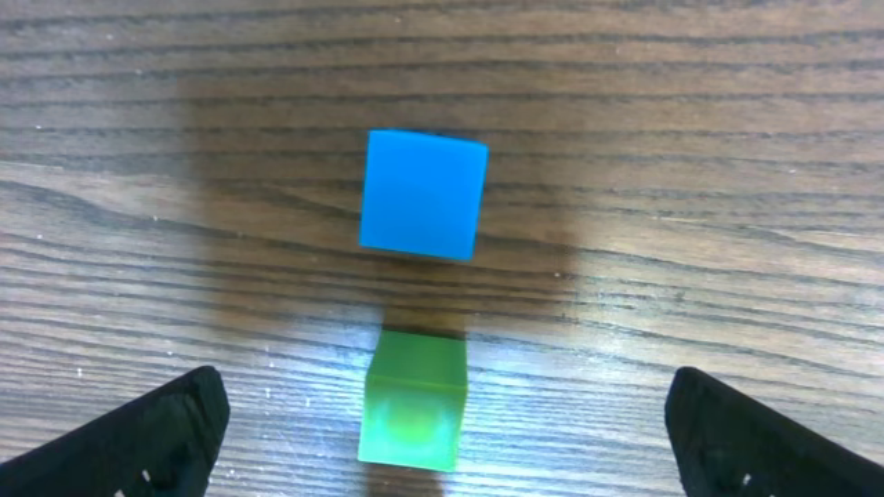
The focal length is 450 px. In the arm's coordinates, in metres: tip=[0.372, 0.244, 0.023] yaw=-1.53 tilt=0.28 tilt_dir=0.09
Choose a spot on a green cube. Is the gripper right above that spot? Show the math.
Green cube: at (413, 401)
Where the gripper would land: (443, 341)
Gap right in the picture: about -0.006 m
Gap up in the picture: about -0.010 m
Picture right, in the arm's axes = (cos(yaw), sin(yaw)) = (cos(-1.53), sin(-1.53)) = (0.041, -0.999)
Picture up, in the arm's axes = (-sin(yaw), cos(yaw)) = (0.999, 0.041)
Move = gap right * picture right + gap up * picture up = -0.006 * (0.041, -0.999) + (-0.010) * (0.999, 0.041) = (-0.010, 0.006) m
Target = tip + move = (0.372, 0.244) + (-0.010, 0.006) = (0.362, 0.250) m
Length of the move = sqrt((-0.010)^2 + 0.006^2) = 0.012 m
Lined up (within 0.02 m)? 0.012 < 0.02, so yes
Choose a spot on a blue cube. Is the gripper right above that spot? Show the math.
Blue cube: at (424, 193)
Where the gripper would land: (443, 341)
Gap right in the picture: about -0.005 m
Gap up in the picture: about 0.043 m
Picture right, in the arm's axes = (cos(yaw), sin(yaw)) = (cos(-1.53), sin(-1.53)) = (0.041, -0.999)
Picture up, in the arm's axes = (-sin(yaw), cos(yaw)) = (0.999, 0.041)
Move = gap right * picture right + gap up * picture up = -0.005 * (0.041, -0.999) + 0.043 * (0.999, 0.041) = (0.043, 0.007) m
Target = tip + move = (0.372, 0.244) + (0.043, 0.007) = (0.415, 0.251) m
Length of the move = sqrt(0.043^2 + 0.007^2) = 0.044 m
Lined up (within 0.02 m)? 0.044 >= 0.02, so no
